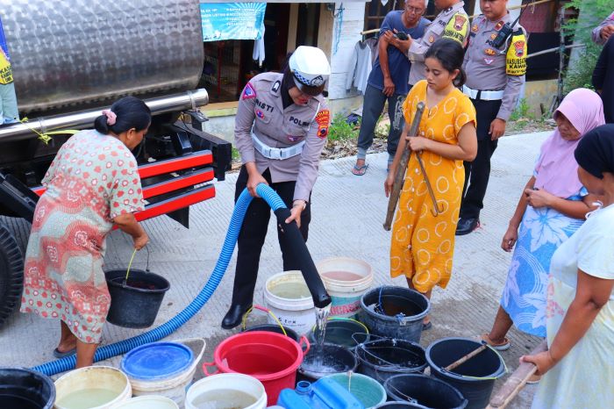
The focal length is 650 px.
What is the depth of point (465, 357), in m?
3.539
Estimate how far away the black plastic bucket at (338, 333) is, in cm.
387.9
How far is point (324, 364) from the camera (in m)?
3.535
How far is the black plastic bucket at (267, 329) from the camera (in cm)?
366.5
